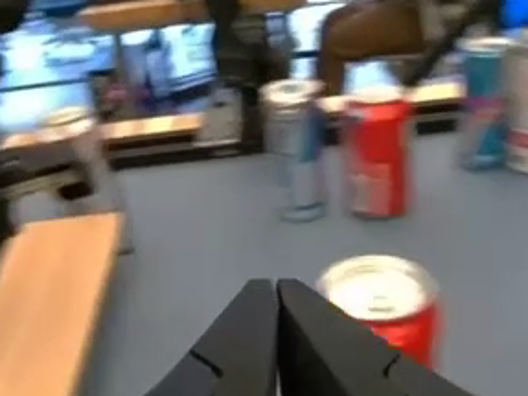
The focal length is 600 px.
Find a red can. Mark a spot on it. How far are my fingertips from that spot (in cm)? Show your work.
Where the fingertips would meet: at (272, 305), depth ≈ 11.0 cm
Red can: at (378, 302), depth ≈ 29.0 cm
Ahead = object depth - fingertip depth = 29.0 - 11.0 = 18.0 cm
Right of the fingertips ≈ 6.8 cm
Down from the fingertips ≈ 3.1 cm
Distance = sqrt(ahead^2 + right^2 + down^2) = sqrt(18.0^2 + 6.8^2 + 3.1^2) = 19.5 cm
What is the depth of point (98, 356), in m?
0.469
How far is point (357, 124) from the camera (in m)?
0.552
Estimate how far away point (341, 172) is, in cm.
69.8
